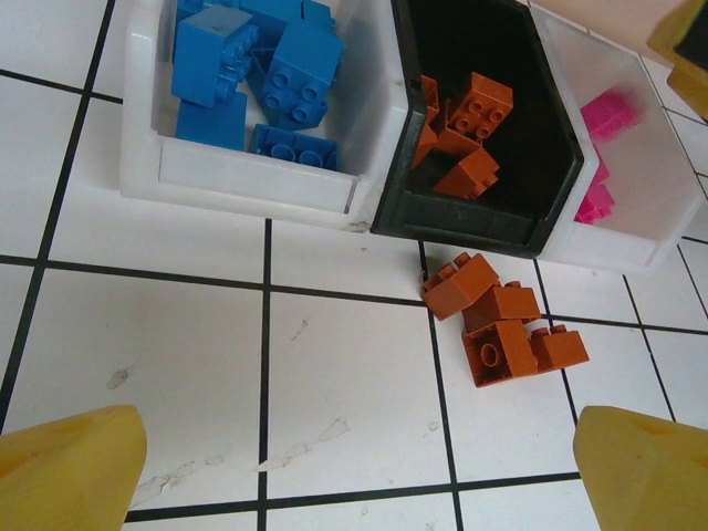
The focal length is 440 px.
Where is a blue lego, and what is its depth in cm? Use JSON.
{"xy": [273, 143], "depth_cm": 24.1}
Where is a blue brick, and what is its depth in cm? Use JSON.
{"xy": [217, 126], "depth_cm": 21.3}
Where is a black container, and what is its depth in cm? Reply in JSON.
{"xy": [450, 39], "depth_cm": 32.1}
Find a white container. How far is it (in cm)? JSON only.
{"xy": [166, 168], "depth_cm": 18.9}
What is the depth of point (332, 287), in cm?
24.3
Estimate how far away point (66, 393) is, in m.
0.17
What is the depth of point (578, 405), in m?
0.28
